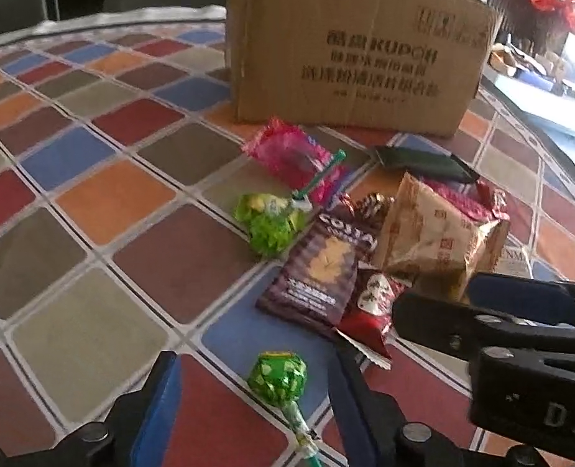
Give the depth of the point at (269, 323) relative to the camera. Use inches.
7.5in
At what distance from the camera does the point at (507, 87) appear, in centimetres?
202.3cm
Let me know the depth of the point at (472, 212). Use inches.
10.2in
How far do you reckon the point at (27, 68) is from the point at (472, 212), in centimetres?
55.7cm
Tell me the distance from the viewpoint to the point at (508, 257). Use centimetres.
21.5cm
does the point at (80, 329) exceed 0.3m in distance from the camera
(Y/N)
N
